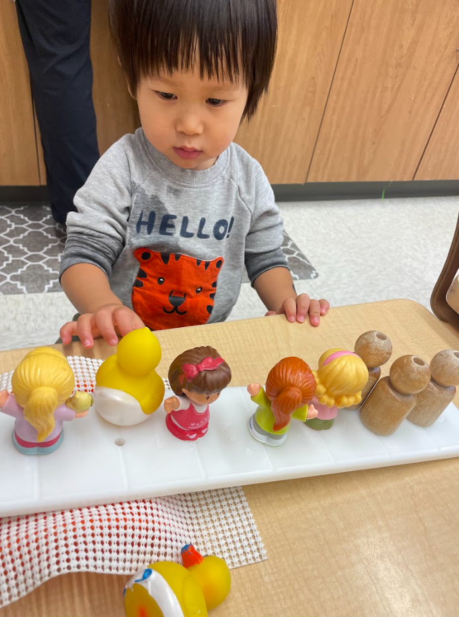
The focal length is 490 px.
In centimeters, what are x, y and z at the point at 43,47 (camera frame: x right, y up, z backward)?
(-52, 73, -135)

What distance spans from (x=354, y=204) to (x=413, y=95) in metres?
0.48

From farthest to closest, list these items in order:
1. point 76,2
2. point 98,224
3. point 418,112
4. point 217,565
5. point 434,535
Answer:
point 418,112 → point 76,2 → point 98,224 → point 434,535 → point 217,565

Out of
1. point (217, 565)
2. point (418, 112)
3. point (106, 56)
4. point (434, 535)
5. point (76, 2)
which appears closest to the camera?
point (217, 565)

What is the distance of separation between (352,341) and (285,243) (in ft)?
3.96

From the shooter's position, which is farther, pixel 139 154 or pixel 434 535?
pixel 139 154

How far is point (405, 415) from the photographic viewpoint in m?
0.49

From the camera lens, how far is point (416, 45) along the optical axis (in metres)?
1.80

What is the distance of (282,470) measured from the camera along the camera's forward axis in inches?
17.6

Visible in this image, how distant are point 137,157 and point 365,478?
54cm

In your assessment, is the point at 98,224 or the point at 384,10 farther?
the point at 384,10

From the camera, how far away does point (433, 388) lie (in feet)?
1.65

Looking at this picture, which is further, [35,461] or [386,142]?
[386,142]

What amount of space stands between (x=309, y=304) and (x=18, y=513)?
44cm

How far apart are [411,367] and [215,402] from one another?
0.20 m

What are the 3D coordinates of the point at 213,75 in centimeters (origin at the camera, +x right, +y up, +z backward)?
(-2, 25, -52)

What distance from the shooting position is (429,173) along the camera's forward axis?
2.23m

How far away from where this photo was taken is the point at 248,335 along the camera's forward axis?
24.4 inches

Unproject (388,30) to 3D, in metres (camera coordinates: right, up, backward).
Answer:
(0.57, 0.99, -1.73)

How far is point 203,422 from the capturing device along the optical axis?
0.45 meters

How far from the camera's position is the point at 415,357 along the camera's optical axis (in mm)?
474

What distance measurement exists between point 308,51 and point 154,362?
1.64 meters

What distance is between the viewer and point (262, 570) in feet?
1.31
